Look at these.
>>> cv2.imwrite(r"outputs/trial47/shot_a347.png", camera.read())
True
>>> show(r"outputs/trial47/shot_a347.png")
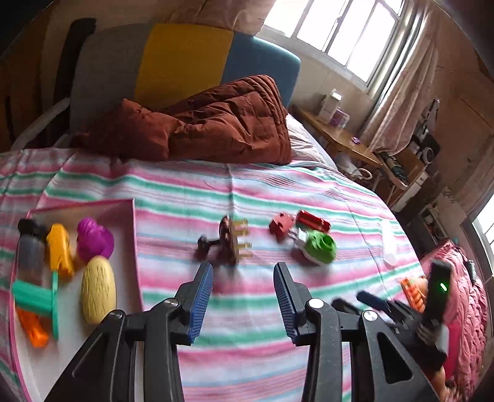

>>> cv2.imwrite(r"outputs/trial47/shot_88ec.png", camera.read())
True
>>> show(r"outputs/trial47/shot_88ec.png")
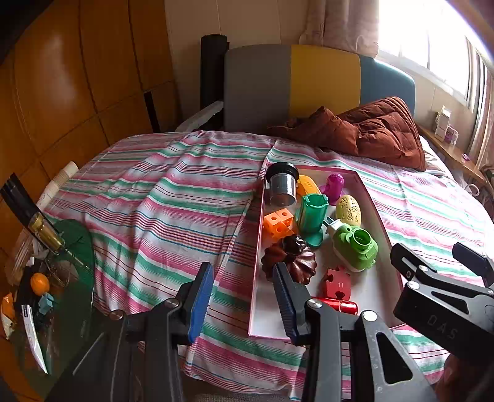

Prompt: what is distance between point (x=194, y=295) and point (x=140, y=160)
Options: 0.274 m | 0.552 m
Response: 0.552 m

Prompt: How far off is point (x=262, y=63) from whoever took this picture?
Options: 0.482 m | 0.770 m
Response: 0.770 m

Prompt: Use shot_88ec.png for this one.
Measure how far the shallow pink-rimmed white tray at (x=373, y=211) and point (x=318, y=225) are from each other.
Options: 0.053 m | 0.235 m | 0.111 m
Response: 0.111 m

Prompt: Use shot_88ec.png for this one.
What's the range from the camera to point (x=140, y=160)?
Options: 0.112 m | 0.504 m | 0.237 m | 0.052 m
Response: 0.504 m

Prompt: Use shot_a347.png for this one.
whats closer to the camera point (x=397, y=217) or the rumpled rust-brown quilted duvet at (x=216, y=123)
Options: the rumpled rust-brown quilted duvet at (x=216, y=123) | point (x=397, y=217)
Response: the rumpled rust-brown quilted duvet at (x=216, y=123)

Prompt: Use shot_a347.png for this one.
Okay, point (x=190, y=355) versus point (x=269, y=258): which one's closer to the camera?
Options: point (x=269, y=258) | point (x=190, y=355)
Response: point (x=190, y=355)

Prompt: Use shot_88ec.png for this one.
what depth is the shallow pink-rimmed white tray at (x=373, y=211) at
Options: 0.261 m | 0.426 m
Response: 0.261 m

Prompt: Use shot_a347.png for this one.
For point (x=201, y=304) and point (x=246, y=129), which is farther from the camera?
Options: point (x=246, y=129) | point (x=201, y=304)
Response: point (x=246, y=129)

